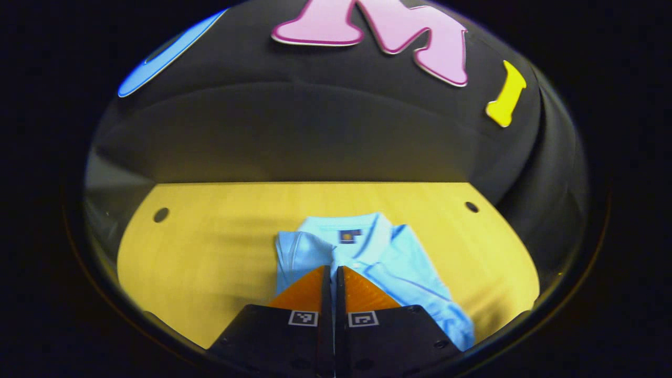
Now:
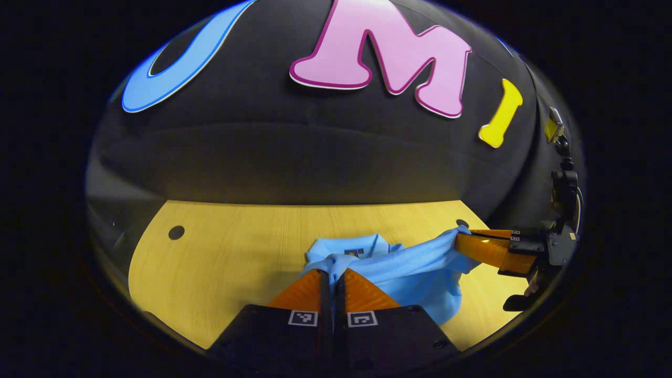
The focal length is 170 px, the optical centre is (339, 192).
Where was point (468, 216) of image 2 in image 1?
[476, 199]
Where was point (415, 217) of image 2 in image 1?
[421, 196]
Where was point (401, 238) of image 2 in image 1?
[406, 218]
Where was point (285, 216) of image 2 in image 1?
[274, 193]
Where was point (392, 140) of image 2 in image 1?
[392, 103]
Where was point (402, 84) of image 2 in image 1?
[398, 45]
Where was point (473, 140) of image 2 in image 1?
[480, 116]
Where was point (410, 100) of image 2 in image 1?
[409, 61]
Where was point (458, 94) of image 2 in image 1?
[461, 64]
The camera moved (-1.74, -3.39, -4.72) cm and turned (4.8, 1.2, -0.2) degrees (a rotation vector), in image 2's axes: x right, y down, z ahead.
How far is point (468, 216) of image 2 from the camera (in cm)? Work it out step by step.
Same point in image 1: (476, 199)
Lens distortion: too large to triangulate
Depth ≈ 47.3 cm
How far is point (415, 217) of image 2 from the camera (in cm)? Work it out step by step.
Same point in image 1: (421, 196)
Lens distortion: too large to triangulate
Depth ≈ 44.7 cm
